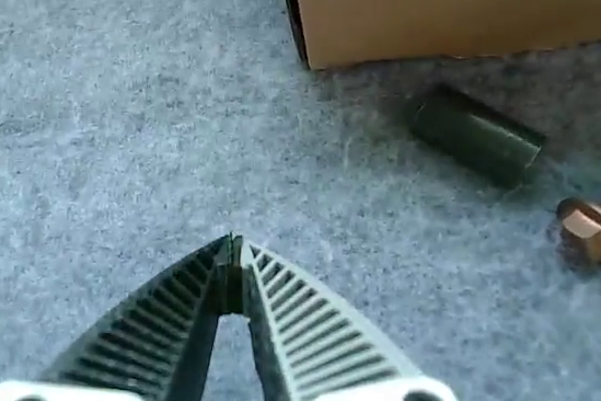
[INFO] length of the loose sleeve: 4 centimeters
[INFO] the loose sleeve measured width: 2 centimeters
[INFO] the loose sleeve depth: 14 centimeters
